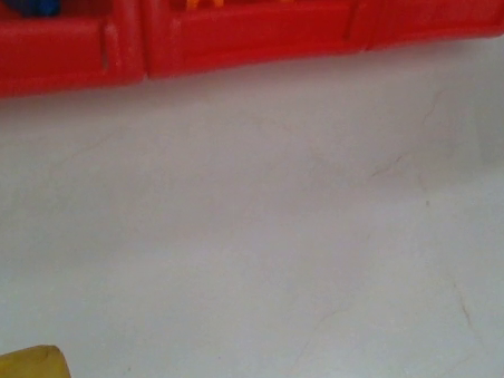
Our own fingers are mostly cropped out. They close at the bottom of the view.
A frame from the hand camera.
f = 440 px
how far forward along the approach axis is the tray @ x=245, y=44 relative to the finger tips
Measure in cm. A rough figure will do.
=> Approximately 14 cm
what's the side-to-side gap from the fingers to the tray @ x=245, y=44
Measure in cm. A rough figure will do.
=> Left: 2 cm
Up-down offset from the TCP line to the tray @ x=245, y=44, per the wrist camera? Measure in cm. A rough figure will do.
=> Up: 5 cm
